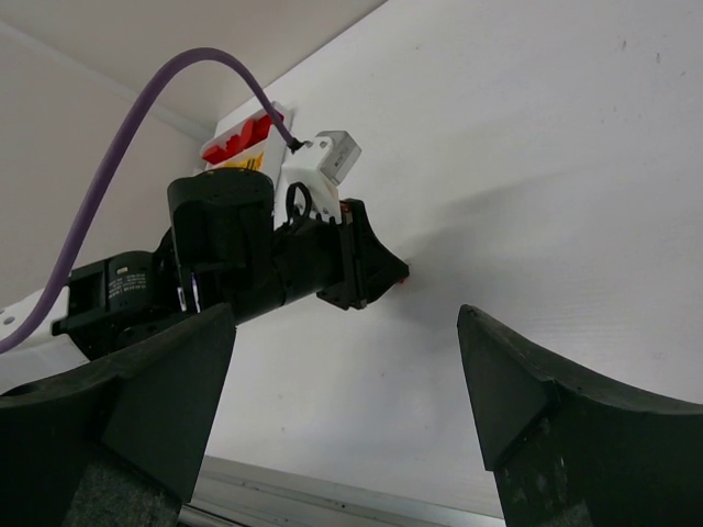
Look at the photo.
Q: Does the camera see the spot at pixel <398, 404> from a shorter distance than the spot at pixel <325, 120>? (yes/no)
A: Yes
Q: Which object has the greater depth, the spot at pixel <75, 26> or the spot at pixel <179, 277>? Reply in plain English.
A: Between the spot at pixel <75, 26> and the spot at pixel <179, 277>, the greater distance from the camera belongs to the spot at pixel <75, 26>.
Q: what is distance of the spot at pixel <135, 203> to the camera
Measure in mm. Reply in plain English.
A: The camera is separated from the spot at pixel <135, 203> by 891 mm.
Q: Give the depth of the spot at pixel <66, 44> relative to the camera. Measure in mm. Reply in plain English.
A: In this image, the depth of the spot at pixel <66, 44> is roughly 824 mm.
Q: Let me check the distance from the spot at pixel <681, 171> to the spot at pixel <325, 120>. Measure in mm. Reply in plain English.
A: The spot at pixel <681, 171> and the spot at pixel <325, 120> are 496 mm apart.
